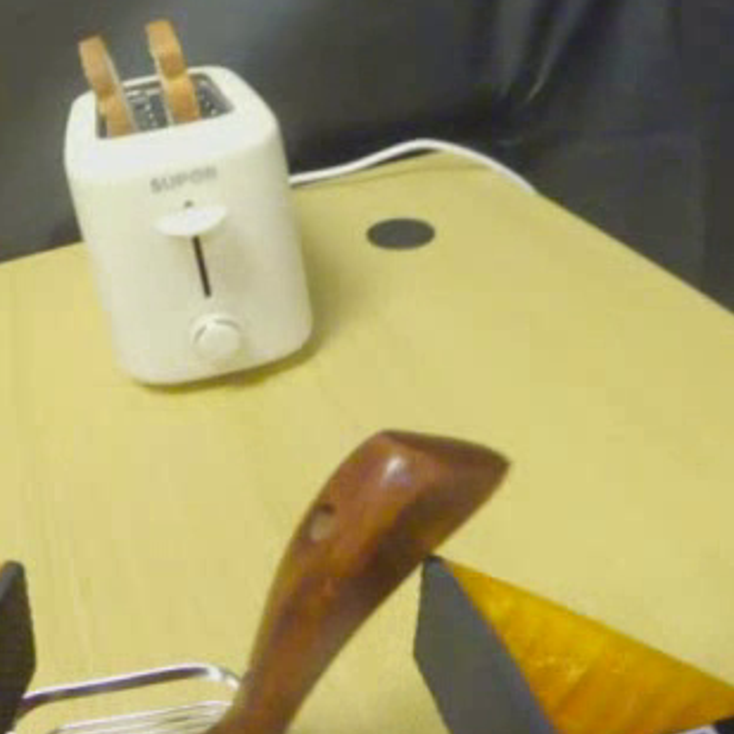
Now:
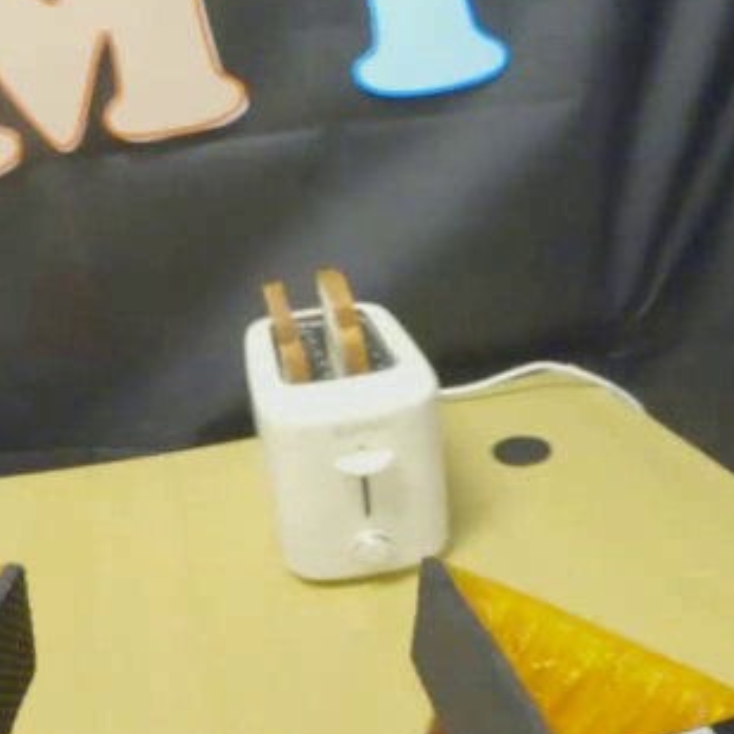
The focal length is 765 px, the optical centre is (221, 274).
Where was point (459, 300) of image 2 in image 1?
[326, 77]
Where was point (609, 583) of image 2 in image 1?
[515, 375]
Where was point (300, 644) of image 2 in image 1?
[140, 466]
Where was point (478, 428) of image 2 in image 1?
[351, 211]
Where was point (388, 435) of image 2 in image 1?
[218, 188]
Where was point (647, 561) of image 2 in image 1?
[559, 351]
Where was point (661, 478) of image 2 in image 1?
[566, 263]
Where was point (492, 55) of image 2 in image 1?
out of view
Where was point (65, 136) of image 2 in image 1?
out of view
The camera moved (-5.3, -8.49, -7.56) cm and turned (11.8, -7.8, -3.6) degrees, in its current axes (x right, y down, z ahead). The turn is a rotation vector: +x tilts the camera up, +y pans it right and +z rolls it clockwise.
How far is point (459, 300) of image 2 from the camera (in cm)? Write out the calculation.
In image 1: (326, 77)
Lens distortion: too large to triangulate
Depth by eye: about 81.5 cm
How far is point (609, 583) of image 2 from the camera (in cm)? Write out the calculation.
In image 1: (515, 375)
Lens distortion: too large to triangulate
Depth by eye: about 45.3 cm
